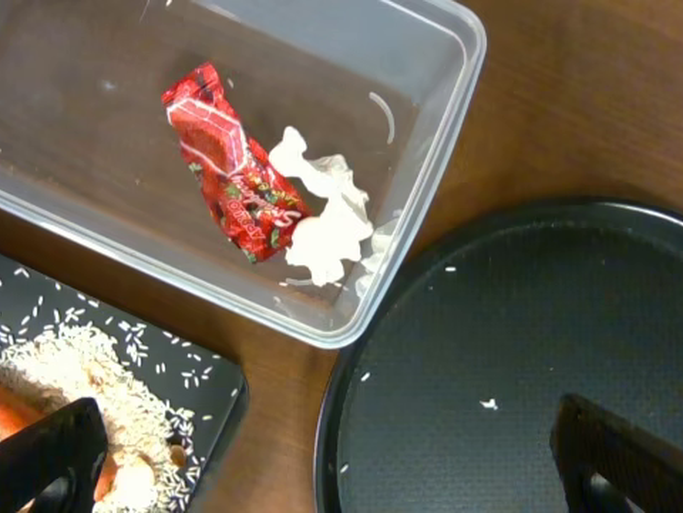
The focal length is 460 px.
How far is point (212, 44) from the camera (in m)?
0.324
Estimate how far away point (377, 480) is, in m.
0.315
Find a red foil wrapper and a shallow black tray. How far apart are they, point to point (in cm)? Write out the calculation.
Red foil wrapper: at (253, 201), depth ≈ 31.3 cm
Shallow black tray: at (589, 298), depth ≈ 32.5 cm
Offset across the image ≈ 24.5 cm
Depth offset = 32.5 - 31.3 = 1.2 cm
Distance = √(offset across the image² + depth offset²) = √(24.5² + 1.2²) = 24.5 cm
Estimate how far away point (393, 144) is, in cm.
32.6
